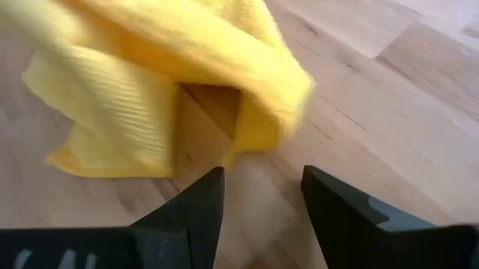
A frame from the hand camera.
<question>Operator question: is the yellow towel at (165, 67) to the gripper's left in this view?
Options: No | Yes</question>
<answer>Yes</answer>
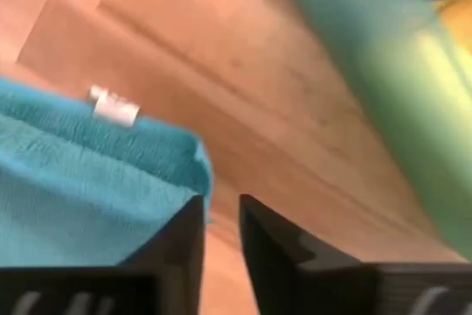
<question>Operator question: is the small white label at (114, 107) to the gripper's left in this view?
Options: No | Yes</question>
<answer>Yes</answer>
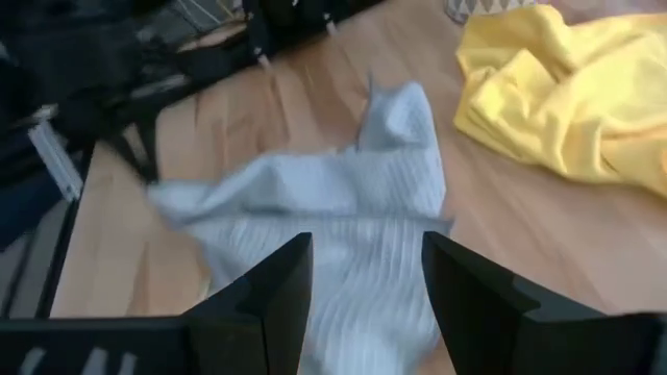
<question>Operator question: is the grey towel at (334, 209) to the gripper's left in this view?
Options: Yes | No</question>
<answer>Yes</answer>
